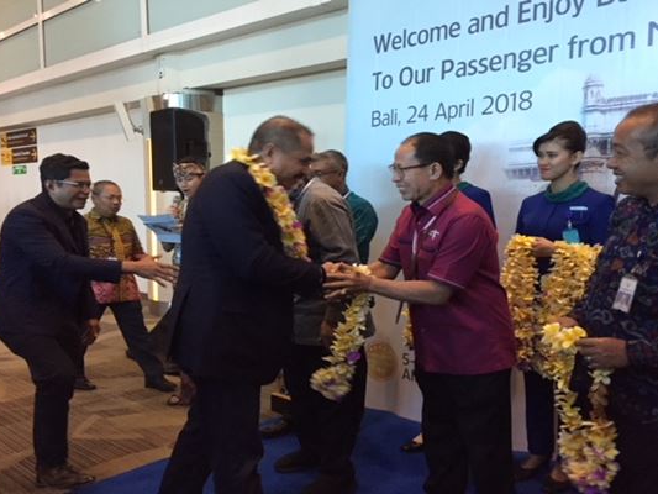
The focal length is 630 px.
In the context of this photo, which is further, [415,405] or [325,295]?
[415,405]

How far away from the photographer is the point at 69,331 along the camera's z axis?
305cm

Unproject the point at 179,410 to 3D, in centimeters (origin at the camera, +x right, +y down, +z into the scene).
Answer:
(-101, 110, 423)

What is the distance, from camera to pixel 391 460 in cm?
335

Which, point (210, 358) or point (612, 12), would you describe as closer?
point (210, 358)

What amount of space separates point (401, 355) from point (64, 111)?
739 cm

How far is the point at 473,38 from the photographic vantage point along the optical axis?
3293 millimetres

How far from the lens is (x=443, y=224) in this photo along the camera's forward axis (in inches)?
88.0

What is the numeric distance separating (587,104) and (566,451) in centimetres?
176

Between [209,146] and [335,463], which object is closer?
[335,463]

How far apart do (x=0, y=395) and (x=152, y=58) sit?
429cm

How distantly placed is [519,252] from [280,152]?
118cm

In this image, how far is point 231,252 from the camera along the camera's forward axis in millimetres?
1991

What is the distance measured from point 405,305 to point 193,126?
128 inches

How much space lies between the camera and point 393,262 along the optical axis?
2.63 meters

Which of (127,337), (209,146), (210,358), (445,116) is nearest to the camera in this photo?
(210,358)

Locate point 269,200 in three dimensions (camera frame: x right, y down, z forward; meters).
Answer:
(-0.20, -0.15, 2.09)

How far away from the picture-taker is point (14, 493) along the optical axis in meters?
2.98

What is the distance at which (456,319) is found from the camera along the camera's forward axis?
2.27 m

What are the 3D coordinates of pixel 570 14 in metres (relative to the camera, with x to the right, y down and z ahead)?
(1.15, -1.10, 2.95)

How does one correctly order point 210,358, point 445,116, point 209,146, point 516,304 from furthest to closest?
point 209,146 → point 445,116 → point 516,304 → point 210,358

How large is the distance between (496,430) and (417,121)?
1888 mm

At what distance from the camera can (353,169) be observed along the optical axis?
12.8ft
